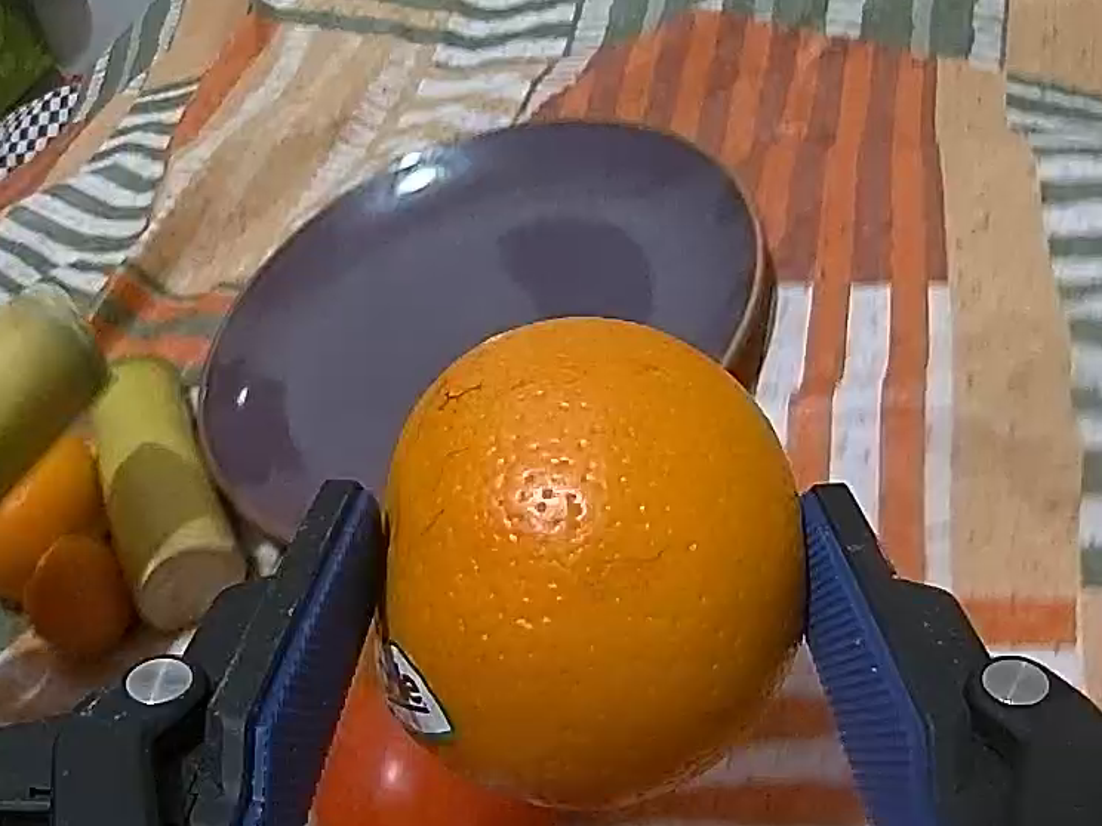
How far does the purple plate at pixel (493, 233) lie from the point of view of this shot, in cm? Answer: The depth is 33.1 cm.
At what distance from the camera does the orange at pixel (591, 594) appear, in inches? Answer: 3.7 in.
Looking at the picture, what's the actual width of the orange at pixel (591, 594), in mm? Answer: Roughly 49 mm.
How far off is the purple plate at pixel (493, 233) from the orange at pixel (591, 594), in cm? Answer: Roughly 24.5 cm.
